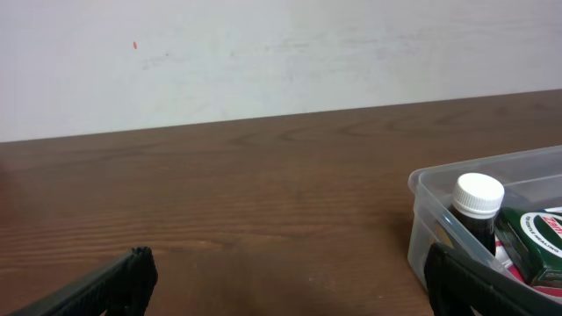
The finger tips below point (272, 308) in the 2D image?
no
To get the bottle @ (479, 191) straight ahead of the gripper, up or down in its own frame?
down
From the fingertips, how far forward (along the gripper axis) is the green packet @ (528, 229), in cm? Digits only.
11.4
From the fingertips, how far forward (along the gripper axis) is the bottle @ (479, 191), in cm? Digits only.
9.9
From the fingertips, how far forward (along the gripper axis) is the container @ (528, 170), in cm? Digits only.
17.1
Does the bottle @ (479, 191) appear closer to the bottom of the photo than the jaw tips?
no
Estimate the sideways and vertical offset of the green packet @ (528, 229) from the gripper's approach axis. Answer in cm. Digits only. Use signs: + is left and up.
-20.4, -8.4
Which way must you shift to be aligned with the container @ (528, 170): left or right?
right
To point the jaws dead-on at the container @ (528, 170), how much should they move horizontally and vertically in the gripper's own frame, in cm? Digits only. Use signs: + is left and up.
-23.8, -5.9
